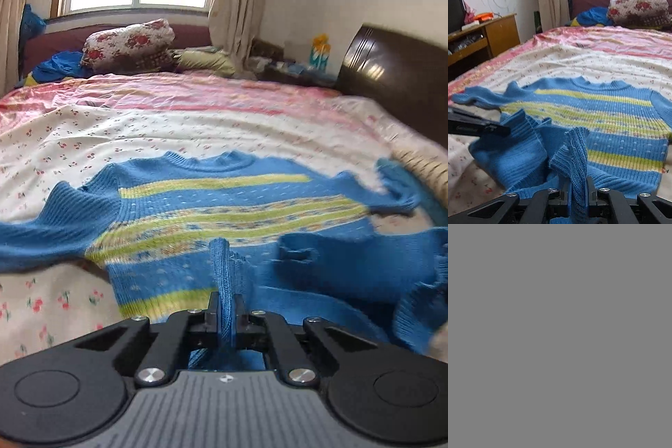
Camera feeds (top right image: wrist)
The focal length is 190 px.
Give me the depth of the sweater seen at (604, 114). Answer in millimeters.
355
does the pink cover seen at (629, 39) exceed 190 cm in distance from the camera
No
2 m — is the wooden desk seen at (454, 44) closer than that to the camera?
Yes
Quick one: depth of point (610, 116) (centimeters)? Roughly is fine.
34
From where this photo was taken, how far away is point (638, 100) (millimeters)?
376
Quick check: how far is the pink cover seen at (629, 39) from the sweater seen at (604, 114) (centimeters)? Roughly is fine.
71
